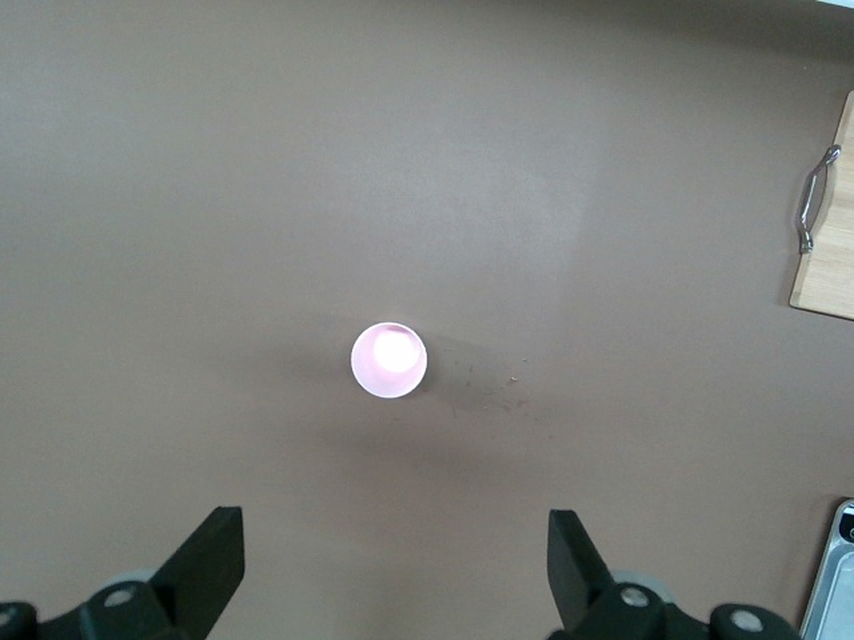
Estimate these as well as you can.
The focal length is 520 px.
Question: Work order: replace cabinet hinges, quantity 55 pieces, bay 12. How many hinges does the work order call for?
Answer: 55 pieces

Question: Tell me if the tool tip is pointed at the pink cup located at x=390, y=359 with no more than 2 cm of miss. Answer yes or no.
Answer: No

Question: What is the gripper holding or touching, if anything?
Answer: Nothing

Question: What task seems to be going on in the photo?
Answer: The open gripper seems to be getting ready to pick up a small round object from a flat surface.

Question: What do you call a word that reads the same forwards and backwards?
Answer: A palindrome

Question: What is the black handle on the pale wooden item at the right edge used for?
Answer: The handle is not black but shiny silver metal, and it looks meant for gripping or lifting the wooden item.

